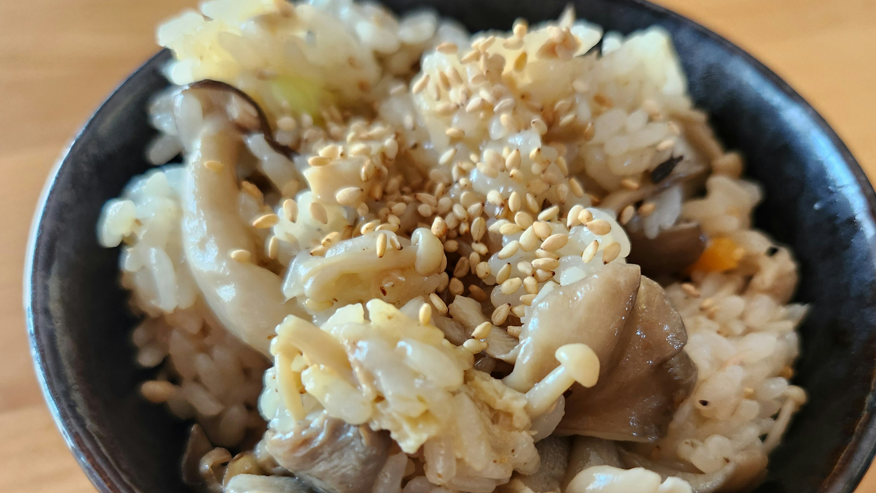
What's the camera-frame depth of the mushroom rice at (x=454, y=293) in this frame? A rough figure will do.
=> ~122 mm
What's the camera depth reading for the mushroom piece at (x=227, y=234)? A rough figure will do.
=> ~121 mm
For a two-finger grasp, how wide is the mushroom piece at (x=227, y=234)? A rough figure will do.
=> ~10 mm
